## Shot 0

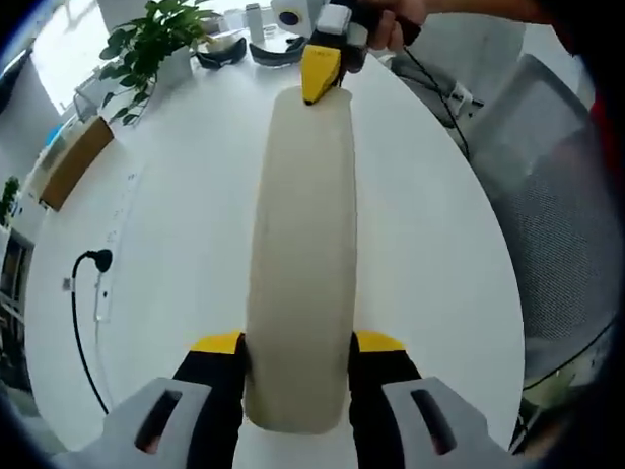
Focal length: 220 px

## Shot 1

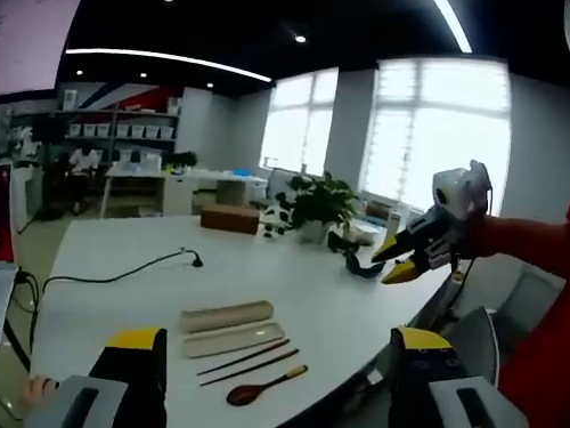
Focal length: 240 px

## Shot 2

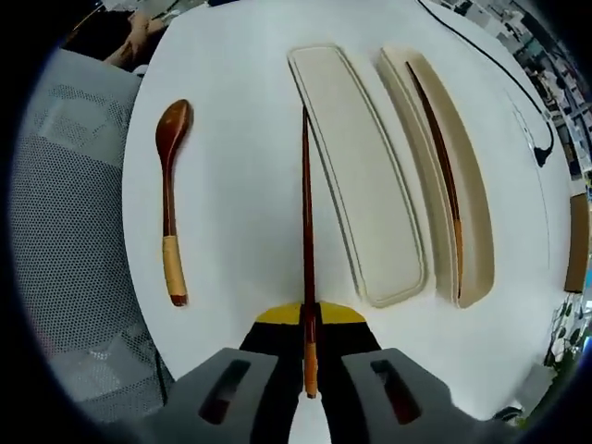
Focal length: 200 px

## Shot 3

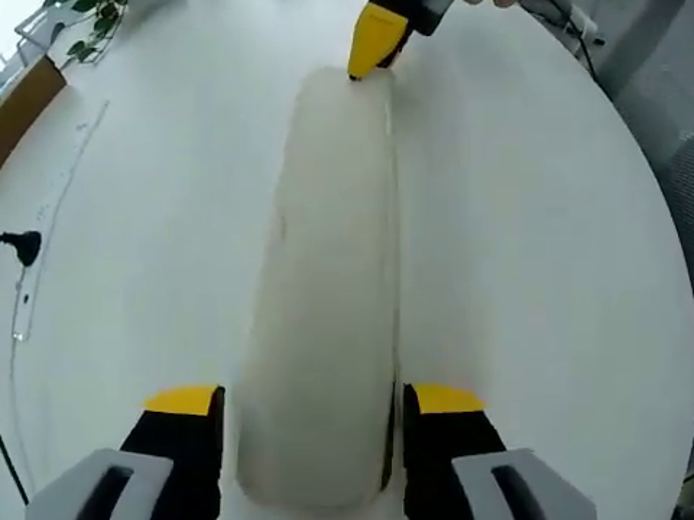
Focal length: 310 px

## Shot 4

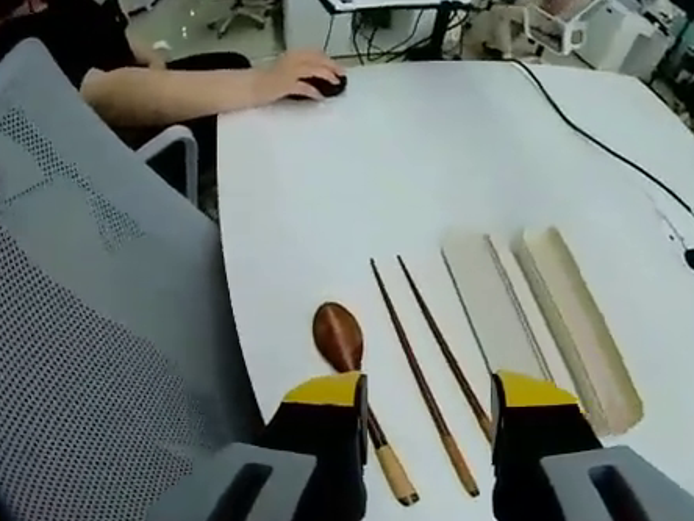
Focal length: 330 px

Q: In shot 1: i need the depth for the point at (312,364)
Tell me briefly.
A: Maybe 43.8 centimetres.
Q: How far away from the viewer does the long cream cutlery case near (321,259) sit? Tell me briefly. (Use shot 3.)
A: 11.9 centimetres.
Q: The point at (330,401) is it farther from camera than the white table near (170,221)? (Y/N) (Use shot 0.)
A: N
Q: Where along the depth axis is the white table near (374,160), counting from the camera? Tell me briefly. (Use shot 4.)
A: Close to 38.1 centimetres.
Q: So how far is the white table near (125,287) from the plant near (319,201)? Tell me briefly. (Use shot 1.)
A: Around 93.9 centimetres, point to point.
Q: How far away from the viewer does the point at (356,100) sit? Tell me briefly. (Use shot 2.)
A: 13.8 centimetres.
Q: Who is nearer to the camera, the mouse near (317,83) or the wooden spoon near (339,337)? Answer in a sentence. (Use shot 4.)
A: The wooden spoon is nearer.
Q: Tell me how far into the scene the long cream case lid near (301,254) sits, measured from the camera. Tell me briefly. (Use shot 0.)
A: About 10.4 centimetres.
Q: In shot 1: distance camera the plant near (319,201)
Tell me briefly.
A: 120.0 centimetres, roughly.
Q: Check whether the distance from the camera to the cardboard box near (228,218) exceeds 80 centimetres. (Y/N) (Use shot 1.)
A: Y
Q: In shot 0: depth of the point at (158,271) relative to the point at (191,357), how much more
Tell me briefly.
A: Roughly 13.6 centimetres farther from the camera.
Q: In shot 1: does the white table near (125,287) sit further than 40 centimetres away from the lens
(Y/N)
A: Y
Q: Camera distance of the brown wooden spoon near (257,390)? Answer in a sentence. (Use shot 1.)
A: It's about 34.4 centimetres away.
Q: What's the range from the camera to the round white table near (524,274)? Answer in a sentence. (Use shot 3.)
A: Its depth is about 14.5 centimetres.
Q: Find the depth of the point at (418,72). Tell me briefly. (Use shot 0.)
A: Estimated at 104.0 centimetres.
